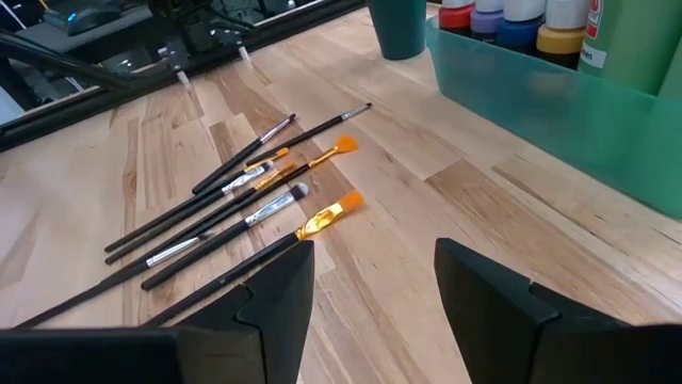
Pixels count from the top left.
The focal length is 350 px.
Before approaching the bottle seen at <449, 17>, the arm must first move 75 millimetres to the right and 92 millimetres up.
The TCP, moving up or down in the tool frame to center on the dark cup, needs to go 107 millimetres up.
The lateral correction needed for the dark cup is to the right.
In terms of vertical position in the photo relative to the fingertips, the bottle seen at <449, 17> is further up.
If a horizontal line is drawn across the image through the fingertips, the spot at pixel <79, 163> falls above it.
